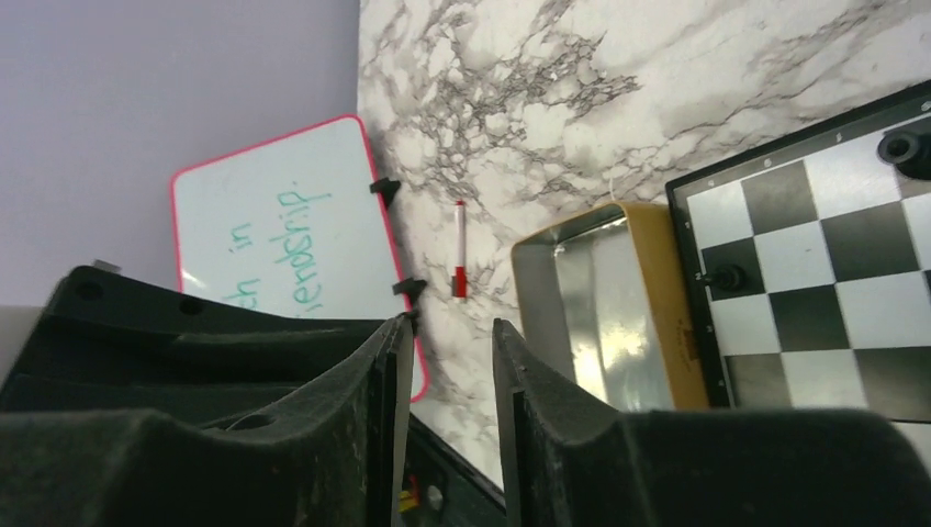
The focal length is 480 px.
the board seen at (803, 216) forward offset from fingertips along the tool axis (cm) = 9
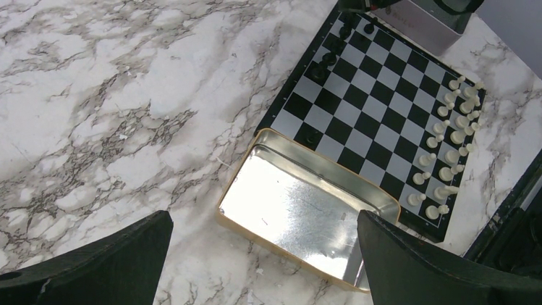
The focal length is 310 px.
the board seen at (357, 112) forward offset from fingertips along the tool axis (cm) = 27
